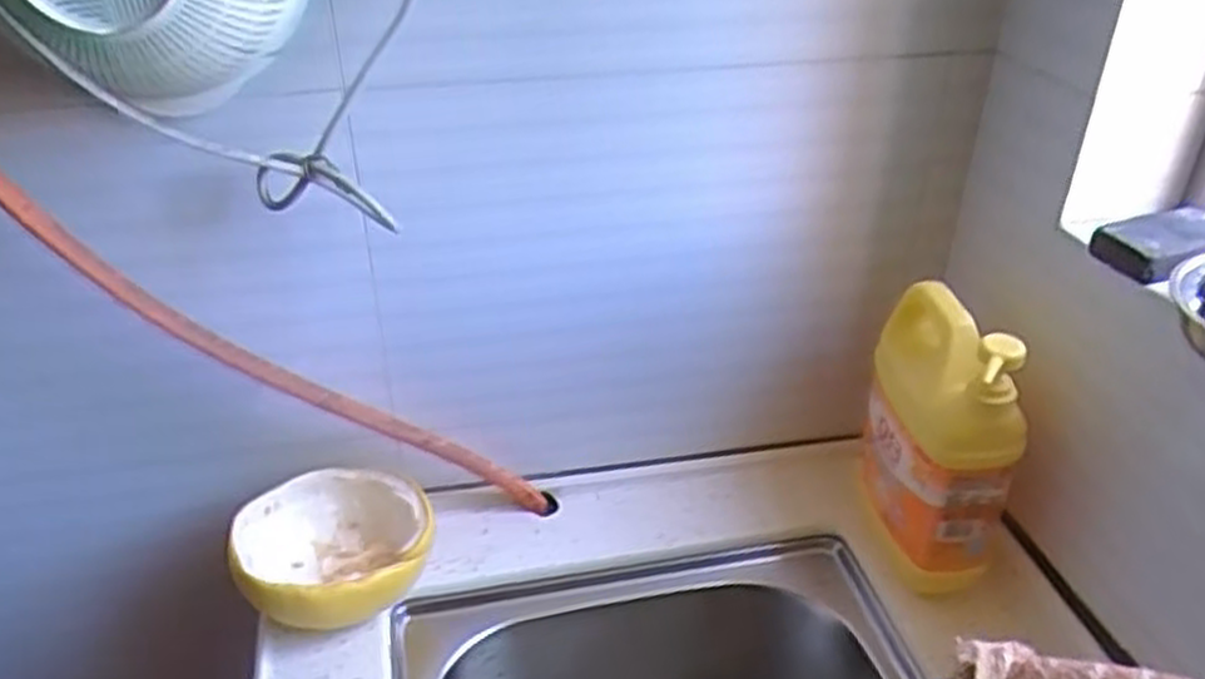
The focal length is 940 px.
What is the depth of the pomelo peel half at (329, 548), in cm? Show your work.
Opposite edges: (226, 548), (431, 548)
Actual size ≈ 16.2 cm
Size in pixels = 431 - 226 = 205 px
Depth = focal length × actual size / size in pixels = 940 × 16.2 / 205 = 74.3 cm
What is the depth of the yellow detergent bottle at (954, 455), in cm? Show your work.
Opposite edges: (952, 290), (912, 588)
Actual size ≈ 23.0 cm
Size in pixels = √((952 - 912)² + (588 - 290)²) = 301 px
Depth = focal length × actual size / size in pixels = 940 × 23.0 / 301 = 71.8 cm
